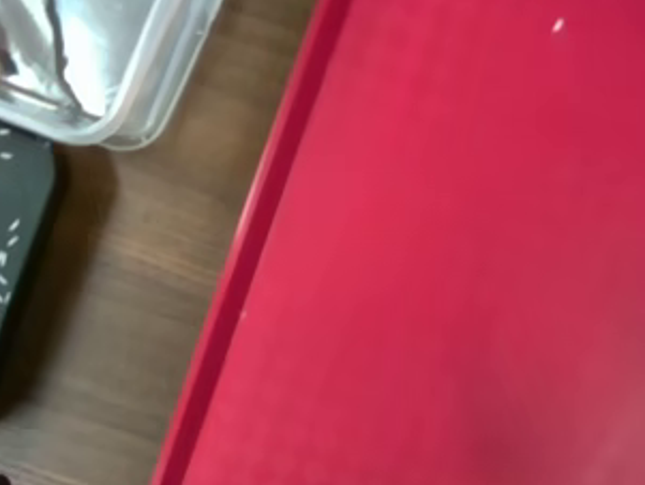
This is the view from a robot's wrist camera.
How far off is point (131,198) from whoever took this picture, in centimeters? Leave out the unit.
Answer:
36.4
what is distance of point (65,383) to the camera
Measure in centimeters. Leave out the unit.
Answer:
36.9
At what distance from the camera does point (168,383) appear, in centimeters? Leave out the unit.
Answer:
37.0
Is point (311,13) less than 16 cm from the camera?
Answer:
no
